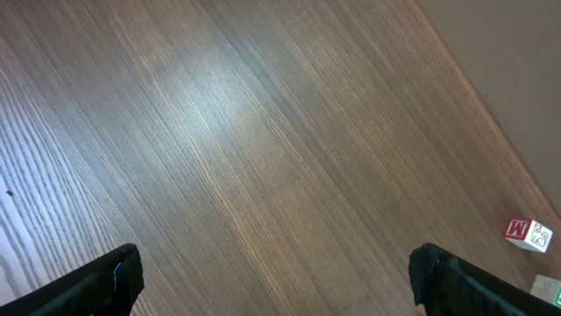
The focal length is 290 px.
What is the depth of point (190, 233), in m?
0.331
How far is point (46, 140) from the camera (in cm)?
32.7
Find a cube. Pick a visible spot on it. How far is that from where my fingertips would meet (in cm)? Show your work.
Where the fingertips would meet: at (277, 259), depth ≈ 9.5 cm
Cube: at (527, 233), depth ≈ 34.9 cm
Ahead = object depth − fingertip depth = 34.9 − 9.5 = 25.4 cm
Right of the fingertips ≈ 30.6 cm
Down from the fingertips ≈ 5.8 cm
Straight-line distance = √(ahead² + right² + down²) = √(25.4² + 30.6² + 5.8²) = 40.2 cm
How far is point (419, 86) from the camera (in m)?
0.394
